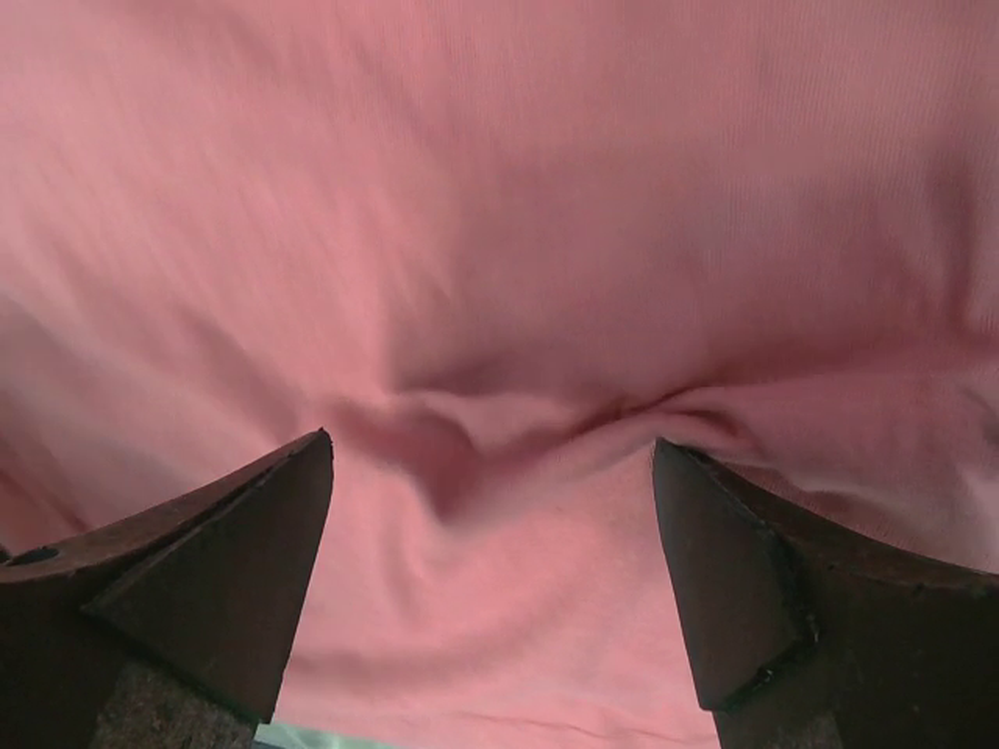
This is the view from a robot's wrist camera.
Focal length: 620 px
Straight-line distance, gripper fingertips to the cloth @ x=501, y=242?
5 centimeters
